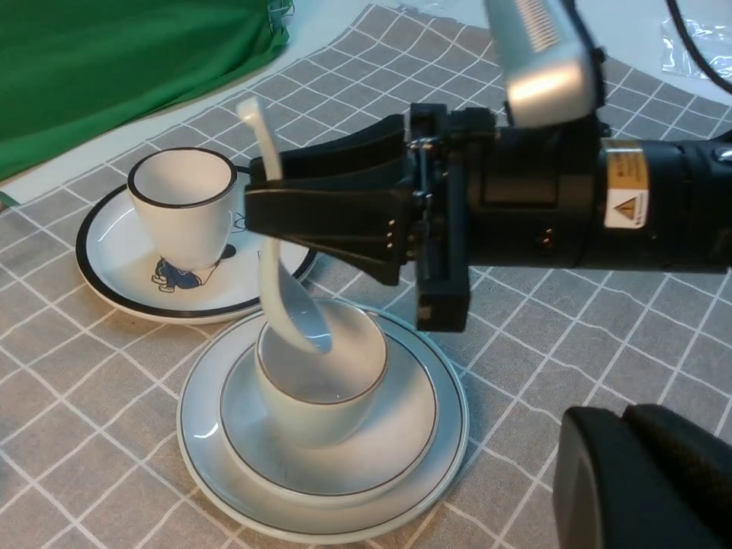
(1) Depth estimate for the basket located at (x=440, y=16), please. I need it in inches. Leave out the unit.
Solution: basket not found
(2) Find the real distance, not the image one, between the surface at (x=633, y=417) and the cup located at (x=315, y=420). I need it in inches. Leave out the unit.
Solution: 10.7
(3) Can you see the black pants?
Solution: nope
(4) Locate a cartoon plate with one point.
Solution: (x=117, y=267)
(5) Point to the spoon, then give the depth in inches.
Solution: (x=291, y=321), 13.1in
